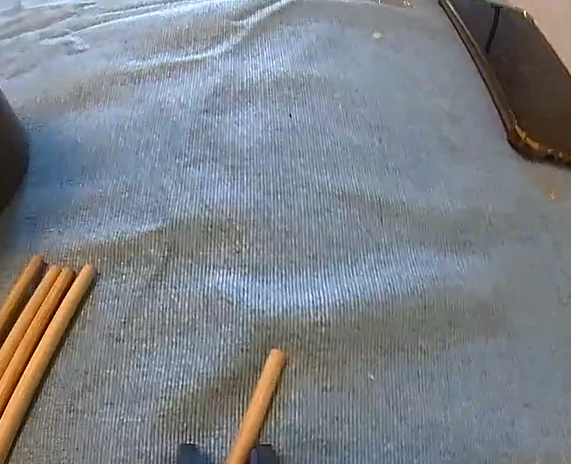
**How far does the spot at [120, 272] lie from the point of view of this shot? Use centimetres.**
approx. 14.3 centimetres

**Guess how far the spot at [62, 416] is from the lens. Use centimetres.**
approx. 11.5 centimetres

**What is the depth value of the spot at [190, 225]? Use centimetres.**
approx. 15.4 centimetres

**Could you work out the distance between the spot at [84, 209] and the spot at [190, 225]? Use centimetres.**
approx. 4.4 centimetres

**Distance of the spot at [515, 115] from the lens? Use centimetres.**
approx. 20.0 centimetres

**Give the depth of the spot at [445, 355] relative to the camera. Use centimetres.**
approx. 13.7 centimetres

